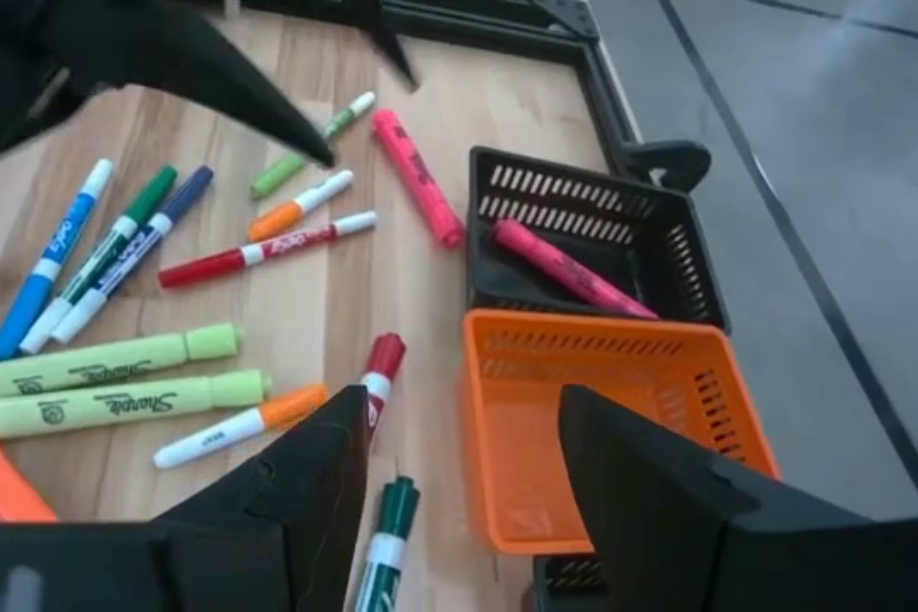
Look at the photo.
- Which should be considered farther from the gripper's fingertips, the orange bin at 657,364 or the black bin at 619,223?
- the black bin
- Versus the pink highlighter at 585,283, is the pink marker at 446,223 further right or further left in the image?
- left
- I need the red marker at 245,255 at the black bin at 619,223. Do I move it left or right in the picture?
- right
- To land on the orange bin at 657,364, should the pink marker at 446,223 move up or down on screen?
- down
